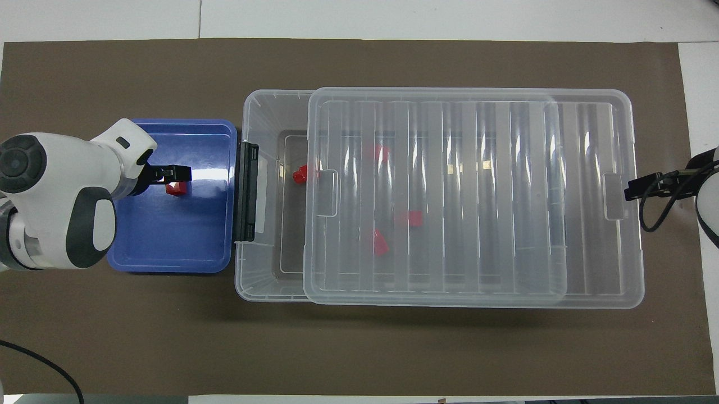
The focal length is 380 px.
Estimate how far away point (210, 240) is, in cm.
84.2
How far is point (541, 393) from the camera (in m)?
0.814
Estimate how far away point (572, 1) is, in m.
0.916
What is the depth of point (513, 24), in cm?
91.1
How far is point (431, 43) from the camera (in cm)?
89.3
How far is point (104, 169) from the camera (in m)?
0.545
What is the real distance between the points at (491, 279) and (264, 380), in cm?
51.7
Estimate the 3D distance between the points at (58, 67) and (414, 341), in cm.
103.4
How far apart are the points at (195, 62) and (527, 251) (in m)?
0.817
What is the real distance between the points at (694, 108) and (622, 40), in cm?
22.2
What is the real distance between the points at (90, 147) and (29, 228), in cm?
12.8
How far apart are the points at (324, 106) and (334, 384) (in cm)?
57.1
